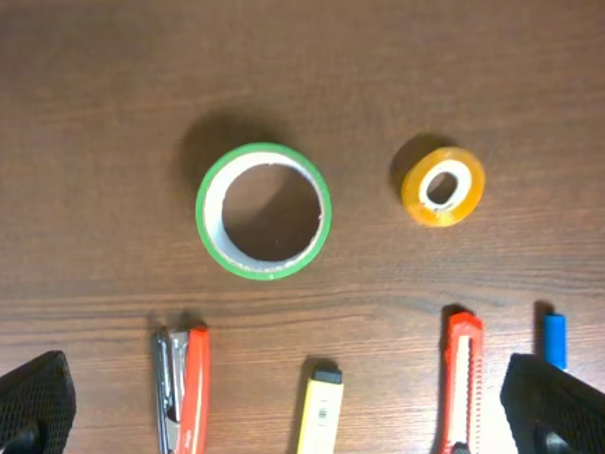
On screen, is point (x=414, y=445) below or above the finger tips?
below
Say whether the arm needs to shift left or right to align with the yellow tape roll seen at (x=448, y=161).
right
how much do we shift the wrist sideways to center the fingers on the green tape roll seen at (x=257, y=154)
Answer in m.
left: 0.024m
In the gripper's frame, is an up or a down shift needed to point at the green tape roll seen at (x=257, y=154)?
down
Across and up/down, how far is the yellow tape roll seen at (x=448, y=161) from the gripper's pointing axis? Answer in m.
right: 0.110m / down: 0.030m
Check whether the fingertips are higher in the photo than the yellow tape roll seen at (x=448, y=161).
no
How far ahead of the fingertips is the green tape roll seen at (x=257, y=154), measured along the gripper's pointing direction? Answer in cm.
21.8cm
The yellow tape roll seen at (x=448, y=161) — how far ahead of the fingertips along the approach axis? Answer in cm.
23.4cm
